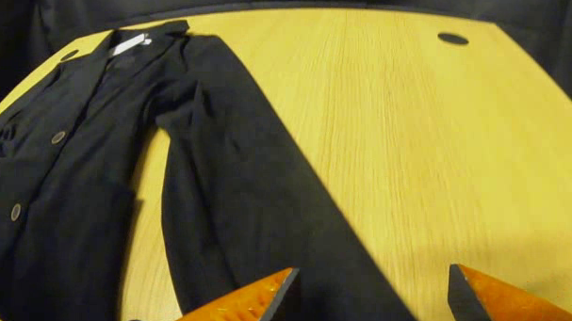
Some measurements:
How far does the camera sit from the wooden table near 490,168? around 21.4 cm
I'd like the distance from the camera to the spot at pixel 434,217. around 19.0 cm
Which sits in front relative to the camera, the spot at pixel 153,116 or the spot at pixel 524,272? the spot at pixel 524,272
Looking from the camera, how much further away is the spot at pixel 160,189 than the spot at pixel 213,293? around 7.6 cm
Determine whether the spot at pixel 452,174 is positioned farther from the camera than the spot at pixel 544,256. yes
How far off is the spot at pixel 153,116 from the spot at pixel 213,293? around 22.0 cm
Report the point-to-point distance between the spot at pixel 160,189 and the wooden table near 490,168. around 27.5 cm
